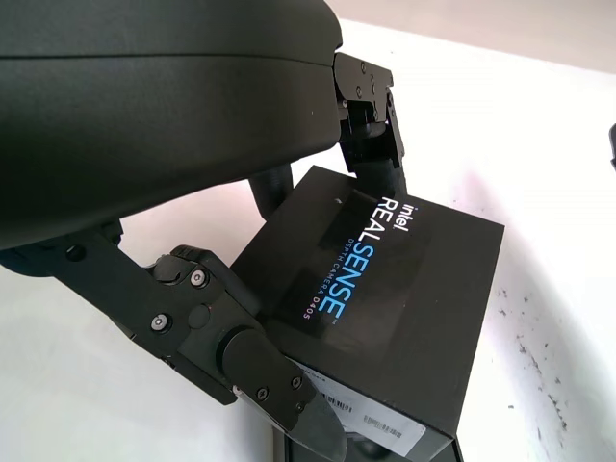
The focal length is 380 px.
is pixel <475, 112> more distant from the lens than pixel <556, 426>
Yes or no?
Yes.
What depth does the camera see pixel <416, 158> at? A rough figure will do.
0.41 m.
Please determine how far apart pixel <584, 260> and pixel <84, 416> are. A rough figure will do.
0.42 m.
Which lies at a shorter distance from the camera: pixel <574, 286> or pixel <84, 416>?
Pixel <84, 416>.
At what distance from the camera does pixel <484, 409> appear? A rough figure will do.
0.25 m.
Find out if pixel <584, 260> is farther than 0.86 m from the camera
Yes or no?
No.
What is the direct line distance between pixel <556, 426> and pixel <574, 286>? A rough figure will do.
0.14 m.
